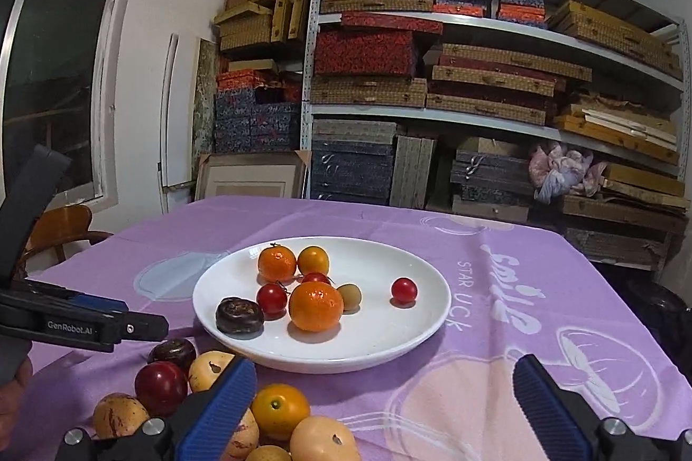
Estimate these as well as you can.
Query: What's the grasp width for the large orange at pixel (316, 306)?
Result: 1.8 inches
